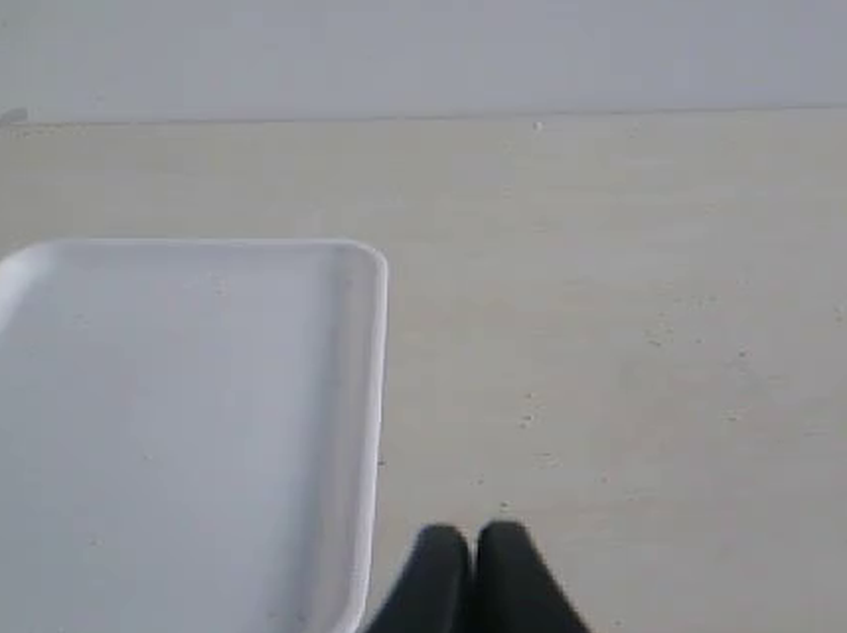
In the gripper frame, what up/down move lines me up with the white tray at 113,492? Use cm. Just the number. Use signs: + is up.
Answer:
-11.6
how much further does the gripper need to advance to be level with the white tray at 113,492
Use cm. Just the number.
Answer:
22.9
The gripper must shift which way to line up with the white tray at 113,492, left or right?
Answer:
left
